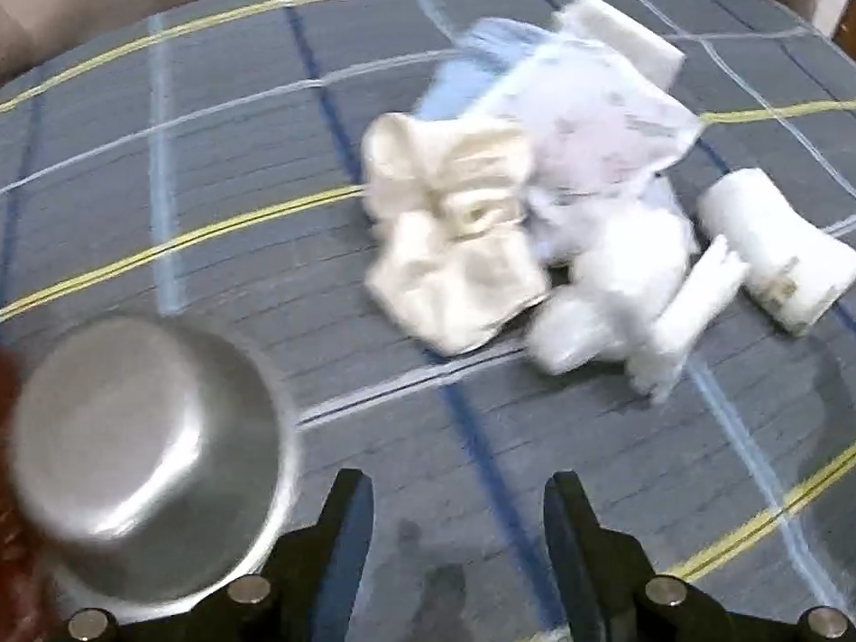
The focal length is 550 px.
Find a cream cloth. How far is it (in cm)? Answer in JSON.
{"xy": [455, 246], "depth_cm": 21.1}
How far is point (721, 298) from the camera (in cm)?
19.5
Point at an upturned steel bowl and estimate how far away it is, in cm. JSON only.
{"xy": [140, 462], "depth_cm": 14.9}
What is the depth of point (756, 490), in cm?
19.3
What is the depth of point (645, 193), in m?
0.236
